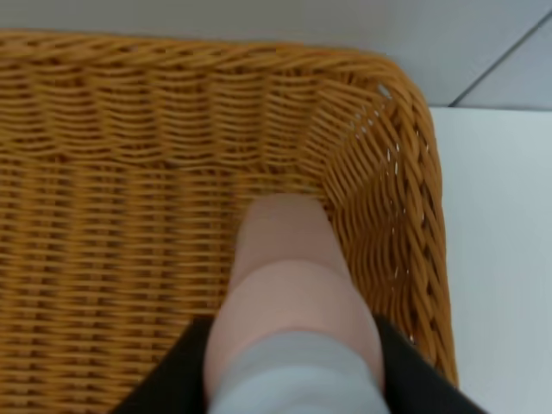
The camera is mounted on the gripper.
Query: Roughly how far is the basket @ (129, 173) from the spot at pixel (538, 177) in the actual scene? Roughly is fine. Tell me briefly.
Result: About 21 cm.
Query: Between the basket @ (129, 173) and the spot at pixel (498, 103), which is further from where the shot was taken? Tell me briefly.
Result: The spot at pixel (498, 103), I'd say.
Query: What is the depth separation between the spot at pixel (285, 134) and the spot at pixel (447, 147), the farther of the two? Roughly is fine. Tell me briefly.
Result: 4 cm.
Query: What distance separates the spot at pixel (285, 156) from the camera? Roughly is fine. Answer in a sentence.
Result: It's about 25 cm away.
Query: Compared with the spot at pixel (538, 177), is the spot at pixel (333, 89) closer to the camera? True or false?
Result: True.
